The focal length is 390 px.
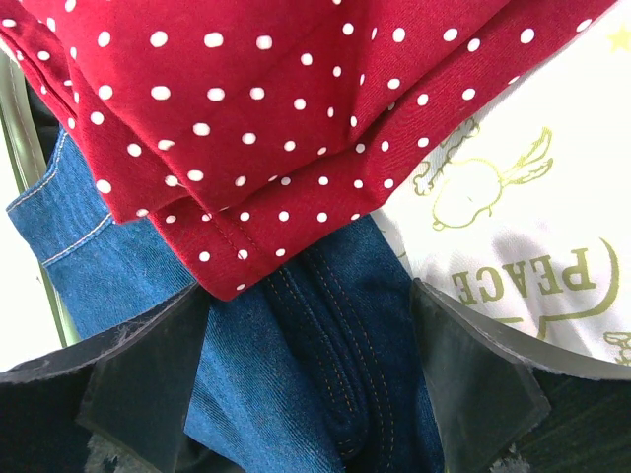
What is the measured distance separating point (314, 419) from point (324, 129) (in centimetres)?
10.0

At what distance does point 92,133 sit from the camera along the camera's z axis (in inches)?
4.02

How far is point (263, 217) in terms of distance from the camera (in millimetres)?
126

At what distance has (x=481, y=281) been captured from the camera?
13.0cm

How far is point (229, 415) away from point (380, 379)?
7.0 cm

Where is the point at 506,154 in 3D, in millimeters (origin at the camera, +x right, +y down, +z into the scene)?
(59, -26, 118)

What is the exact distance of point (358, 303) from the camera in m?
0.150

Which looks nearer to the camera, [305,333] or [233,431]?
[305,333]

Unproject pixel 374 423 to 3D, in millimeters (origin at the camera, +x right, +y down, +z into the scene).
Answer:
(24, 73, 150)

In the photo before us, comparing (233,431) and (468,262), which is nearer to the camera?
(468,262)

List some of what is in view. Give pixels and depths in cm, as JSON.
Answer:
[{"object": "white printed cloth", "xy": [513, 226], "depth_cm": 12.2}, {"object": "red cloth", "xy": [245, 127], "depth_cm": 10.2}, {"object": "jeans", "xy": [325, 374], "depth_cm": 14.7}]

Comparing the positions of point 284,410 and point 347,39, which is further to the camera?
point 284,410

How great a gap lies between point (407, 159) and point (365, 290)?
0.054m

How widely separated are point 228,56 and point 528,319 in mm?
116

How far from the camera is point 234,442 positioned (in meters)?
0.176

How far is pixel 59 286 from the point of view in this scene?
0.727ft

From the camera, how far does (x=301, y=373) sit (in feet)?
0.472

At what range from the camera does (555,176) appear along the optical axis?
10.8cm
